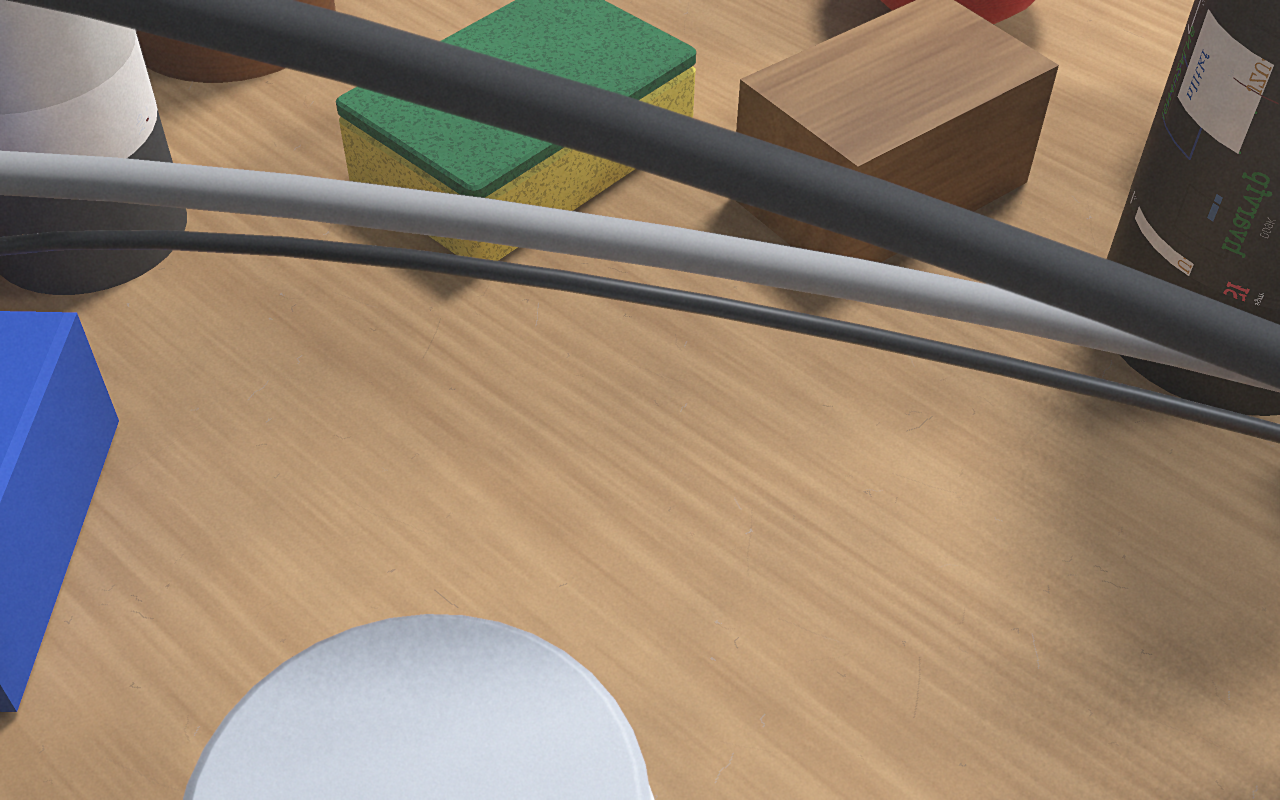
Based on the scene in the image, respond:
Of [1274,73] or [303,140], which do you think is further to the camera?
[303,140]

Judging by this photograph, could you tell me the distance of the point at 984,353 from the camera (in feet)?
0.726

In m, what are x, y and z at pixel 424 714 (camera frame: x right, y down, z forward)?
(-0.030, 0.044, 0.197)

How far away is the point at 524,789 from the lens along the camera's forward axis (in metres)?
0.189

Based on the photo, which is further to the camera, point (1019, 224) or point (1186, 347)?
point (1019, 224)

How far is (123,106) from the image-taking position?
1.295ft

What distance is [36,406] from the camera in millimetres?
335

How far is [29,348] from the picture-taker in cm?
34.5

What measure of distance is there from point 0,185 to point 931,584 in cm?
23.2

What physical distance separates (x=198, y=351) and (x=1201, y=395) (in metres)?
0.284

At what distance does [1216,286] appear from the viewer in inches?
14.59

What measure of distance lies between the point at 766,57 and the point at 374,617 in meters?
0.264

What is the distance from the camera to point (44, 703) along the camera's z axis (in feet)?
1.084

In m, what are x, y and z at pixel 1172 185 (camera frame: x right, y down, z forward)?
(0.138, -0.056, 0.369)

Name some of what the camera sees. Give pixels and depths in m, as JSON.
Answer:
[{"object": "block", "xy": [905, 111], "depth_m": 0.414}]

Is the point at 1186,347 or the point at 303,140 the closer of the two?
the point at 1186,347

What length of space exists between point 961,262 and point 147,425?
26.8 cm

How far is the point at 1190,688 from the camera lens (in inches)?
13.26
